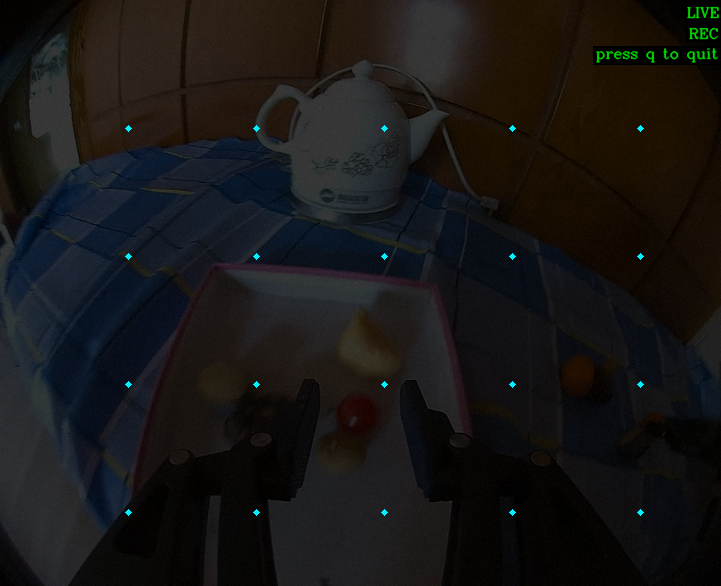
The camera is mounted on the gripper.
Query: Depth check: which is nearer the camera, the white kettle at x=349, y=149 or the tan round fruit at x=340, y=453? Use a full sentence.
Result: Measured from the camera, the closer of the white kettle at x=349, y=149 and the tan round fruit at x=340, y=453 is the tan round fruit.
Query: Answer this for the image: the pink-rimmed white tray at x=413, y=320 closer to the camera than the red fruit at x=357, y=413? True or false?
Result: False.
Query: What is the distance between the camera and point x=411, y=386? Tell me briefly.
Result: In camera coordinates, point x=411, y=386 has a depth of 10.9 centimetres.
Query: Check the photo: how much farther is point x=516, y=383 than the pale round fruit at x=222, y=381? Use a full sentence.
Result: The camera's distance to point x=516, y=383 is greater than its distance to the pale round fruit at x=222, y=381 by 6.3 centimetres.
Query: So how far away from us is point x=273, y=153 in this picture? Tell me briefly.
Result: The distance from the camera to point x=273, y=153 is 45.3 centimetres.
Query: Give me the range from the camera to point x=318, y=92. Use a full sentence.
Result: Seen from the camera, point x=318, y=92 lies at a depth of 37.1 centimetres.
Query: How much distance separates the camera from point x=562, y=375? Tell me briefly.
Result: The camera's distance to point x=562, y=375 comes out to 21.5 centimetres.
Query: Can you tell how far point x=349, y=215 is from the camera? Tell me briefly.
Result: From the lens, point x=349, y=215 is about 32.0 centimetres away.
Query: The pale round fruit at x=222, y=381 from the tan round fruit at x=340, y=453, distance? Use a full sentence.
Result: A string stretched from the pale round fruit at x=222, y=381 to the tan round fruit at x=340, y=453 would measure 8.1 centimetres.
